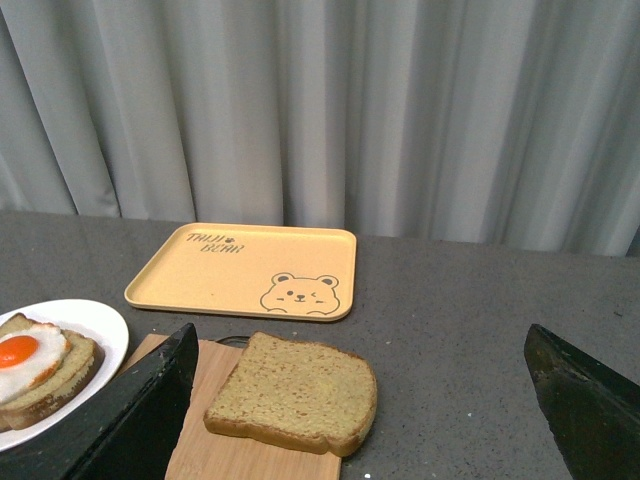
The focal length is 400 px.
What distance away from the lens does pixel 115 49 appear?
57.1cm

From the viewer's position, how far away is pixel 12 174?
741mm

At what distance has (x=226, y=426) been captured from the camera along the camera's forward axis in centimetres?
35.1

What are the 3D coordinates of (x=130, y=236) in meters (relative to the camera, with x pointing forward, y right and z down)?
(0.706, -0.338, -0.015)

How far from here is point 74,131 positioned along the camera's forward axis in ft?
2.185

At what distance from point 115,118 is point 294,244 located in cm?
36.5

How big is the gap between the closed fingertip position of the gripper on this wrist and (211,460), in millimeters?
304

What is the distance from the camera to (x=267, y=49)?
58.1cm

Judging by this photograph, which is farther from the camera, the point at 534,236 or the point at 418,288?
the point at 534,236

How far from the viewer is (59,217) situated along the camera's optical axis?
2.516 ft

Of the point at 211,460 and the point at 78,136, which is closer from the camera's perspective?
the point at 211,460

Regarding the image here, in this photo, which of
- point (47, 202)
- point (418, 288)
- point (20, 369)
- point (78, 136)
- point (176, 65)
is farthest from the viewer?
point (47, 202)

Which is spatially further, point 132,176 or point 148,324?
point 132,176

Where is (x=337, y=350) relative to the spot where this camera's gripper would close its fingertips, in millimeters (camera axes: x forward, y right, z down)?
(322, 10, 90)

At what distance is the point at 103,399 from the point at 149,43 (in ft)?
2.088

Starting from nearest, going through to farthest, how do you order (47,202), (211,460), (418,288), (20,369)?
(211,460), (20,369), (418,288), (47,202)

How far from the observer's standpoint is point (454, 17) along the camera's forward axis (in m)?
0.555

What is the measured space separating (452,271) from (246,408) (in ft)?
1.259

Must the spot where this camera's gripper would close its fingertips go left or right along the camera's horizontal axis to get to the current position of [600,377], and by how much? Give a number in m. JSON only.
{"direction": "right", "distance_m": 0.047}

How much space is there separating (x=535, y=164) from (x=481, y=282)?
219 millimetres

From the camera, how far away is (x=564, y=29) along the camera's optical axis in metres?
0.540

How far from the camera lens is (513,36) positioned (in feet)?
1.725

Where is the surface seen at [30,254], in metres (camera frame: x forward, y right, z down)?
(0.656, -0.482, 0.016)

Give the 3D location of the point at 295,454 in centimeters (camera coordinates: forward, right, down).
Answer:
(34.1, -2.1, 18.1)

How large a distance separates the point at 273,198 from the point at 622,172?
55.7cm

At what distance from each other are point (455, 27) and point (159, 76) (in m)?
0.444

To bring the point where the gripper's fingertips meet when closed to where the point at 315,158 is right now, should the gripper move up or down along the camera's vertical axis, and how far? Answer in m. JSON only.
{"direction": "up", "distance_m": 0.164}
